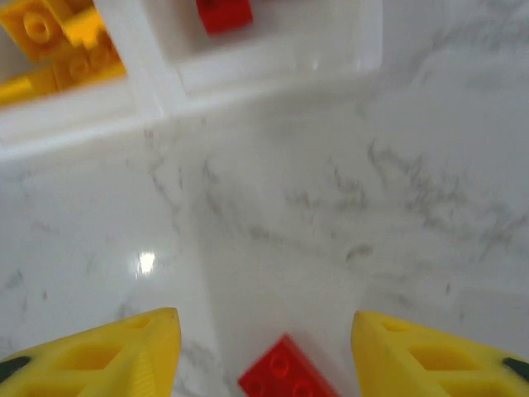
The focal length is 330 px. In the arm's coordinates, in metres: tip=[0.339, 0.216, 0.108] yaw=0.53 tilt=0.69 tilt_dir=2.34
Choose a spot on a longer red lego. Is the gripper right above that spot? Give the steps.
Longer red lego: pixel (283, 372)
Where the gripper would land: (298, 304)
Gap right in the image ≈ -0.006 m
Gap up in the image ≈ -0.030 m
Image right, in the arm's axes = (cos(yaw), sin(yaw)) = (cos(0.53), sin(0.53)) = (0.863, 0.506)
Image up, in the arm's axes = (-sin(yaw), cos(yaw)) = (-0.506, 0.863)
Move = gap right × image right + gap up × image up = -0.006 × (0.863, 0.506) + (-0.030) × (-0.506, 0.863) = (0.010, -0.029) m
New position = tip + move = (0.339, 0.216) + (0.010, -0.029) = (0.349, 0.187) m
Length of the move = √(0.010² + (-0.029)²) = 0.031 m
Lined up (within 0.02 m)? 0.031 ≥ 0.02, so no
